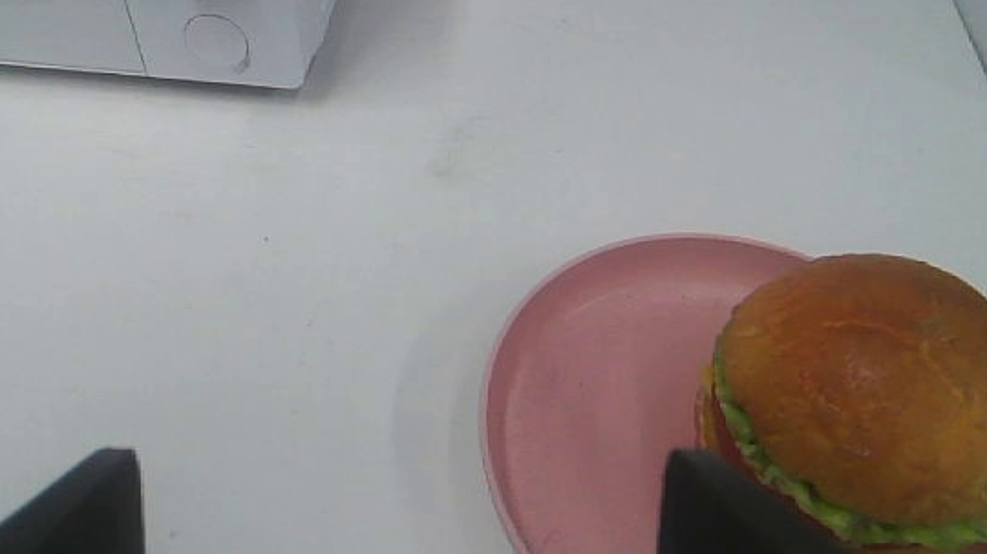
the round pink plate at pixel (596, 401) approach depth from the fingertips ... 10.0 inches.
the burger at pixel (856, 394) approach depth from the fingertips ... 6.0 inches.
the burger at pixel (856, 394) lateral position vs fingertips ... Right 5.7 inches.
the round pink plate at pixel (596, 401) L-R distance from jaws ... Right 3.6 inches.
